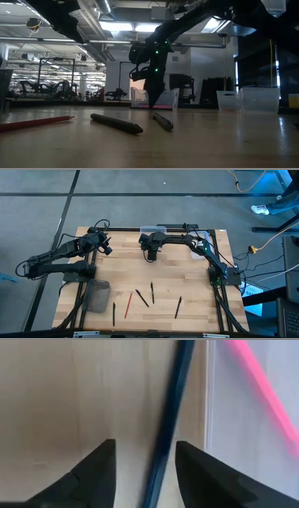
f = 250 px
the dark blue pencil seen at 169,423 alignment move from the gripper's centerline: right 0.013 m, up 0.011 m
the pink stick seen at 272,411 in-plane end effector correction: right 0.070 m, up 0.012 m
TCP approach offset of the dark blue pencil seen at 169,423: 0.012 m
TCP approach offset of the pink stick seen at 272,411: 0.025 m
